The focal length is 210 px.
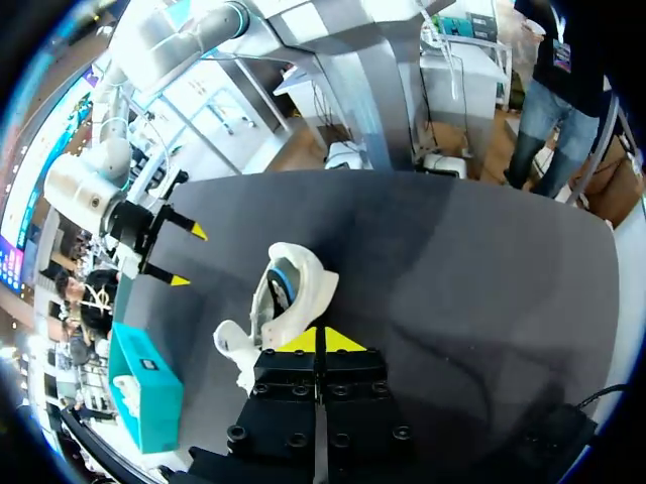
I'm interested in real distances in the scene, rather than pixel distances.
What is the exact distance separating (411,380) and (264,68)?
2239mm

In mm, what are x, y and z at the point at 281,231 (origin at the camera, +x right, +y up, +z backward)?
(-88, 33, -459)

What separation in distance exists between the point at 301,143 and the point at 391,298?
182.1cm

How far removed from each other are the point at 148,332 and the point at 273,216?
637mm

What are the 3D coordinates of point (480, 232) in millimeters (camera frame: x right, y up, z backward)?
(273, 25, -292)

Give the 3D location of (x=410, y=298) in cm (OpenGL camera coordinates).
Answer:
(13.7, -8.1, -30.5)

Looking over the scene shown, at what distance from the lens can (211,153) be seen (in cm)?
255.6

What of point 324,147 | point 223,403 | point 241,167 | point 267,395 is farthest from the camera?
point 241,167

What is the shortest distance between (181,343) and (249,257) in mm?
330

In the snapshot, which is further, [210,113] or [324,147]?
[210,113]

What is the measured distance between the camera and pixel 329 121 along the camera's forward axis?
1093 mm

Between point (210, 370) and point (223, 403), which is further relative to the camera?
point (210, 370)

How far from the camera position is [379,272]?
0.342 meters

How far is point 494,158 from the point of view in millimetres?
1020

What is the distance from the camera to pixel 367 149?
28.38 inches

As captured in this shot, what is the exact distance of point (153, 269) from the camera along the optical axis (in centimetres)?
29.2

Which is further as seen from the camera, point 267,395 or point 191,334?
point 191,334

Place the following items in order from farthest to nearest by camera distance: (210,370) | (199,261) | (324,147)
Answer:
(324,147) > (199,261) > (210,370)

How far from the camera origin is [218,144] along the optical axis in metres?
2.595

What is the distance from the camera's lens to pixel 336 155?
3.591 ft

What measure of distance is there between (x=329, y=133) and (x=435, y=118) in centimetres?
66.3

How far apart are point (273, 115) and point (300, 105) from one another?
3.375ft

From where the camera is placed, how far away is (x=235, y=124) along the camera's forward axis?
268.6 cm
